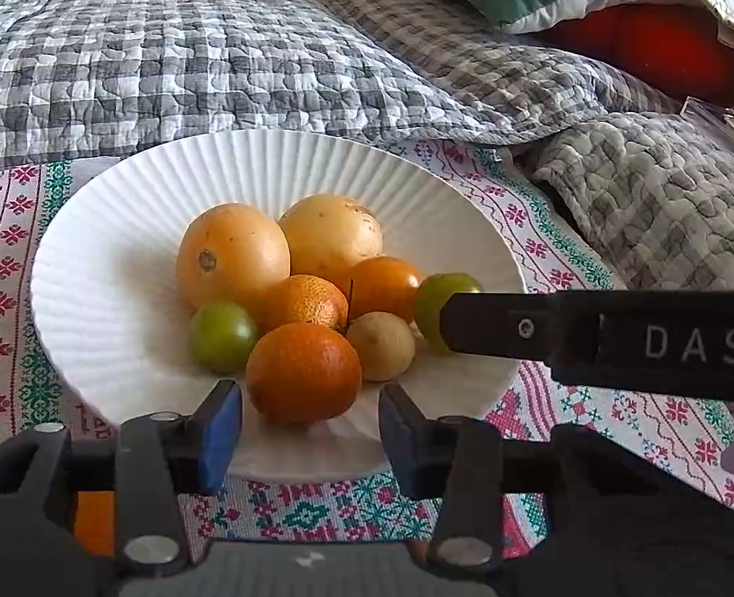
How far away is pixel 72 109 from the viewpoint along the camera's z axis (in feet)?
0.938

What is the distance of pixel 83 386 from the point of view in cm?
15.2

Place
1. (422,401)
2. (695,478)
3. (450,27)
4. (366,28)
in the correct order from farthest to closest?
1. (366,28)
2. (450,27)
3. (695,478)
4. (422,401)

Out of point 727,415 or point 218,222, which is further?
point 727,415

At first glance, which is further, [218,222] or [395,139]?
[395,139]

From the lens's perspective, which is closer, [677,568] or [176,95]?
[677,568]

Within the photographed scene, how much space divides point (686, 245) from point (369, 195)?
0.692 feet

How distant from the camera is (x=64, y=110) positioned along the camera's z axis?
0.284 metres

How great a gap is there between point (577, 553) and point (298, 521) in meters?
0.138

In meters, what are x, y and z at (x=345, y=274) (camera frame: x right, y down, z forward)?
(-0.009, -0.010, 0.225)

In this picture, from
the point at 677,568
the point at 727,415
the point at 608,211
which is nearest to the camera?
the point at 677,568

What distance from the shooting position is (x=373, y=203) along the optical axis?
0.925 ft

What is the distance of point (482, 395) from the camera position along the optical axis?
0.183m

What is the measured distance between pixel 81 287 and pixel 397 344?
5.07 inches

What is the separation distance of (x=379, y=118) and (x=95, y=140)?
7.43 inches

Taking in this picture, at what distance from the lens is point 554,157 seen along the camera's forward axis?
1.188 feet

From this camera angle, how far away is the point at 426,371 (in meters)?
0.205

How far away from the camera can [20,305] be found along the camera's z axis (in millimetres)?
210

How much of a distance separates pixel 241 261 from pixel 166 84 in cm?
18.4

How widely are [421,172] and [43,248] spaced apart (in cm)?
19.6

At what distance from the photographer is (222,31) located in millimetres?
361

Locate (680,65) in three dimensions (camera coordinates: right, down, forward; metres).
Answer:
(0.349, -0.244, 0.464)

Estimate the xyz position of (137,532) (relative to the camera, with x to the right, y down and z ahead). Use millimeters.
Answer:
(-31, 33, 63)
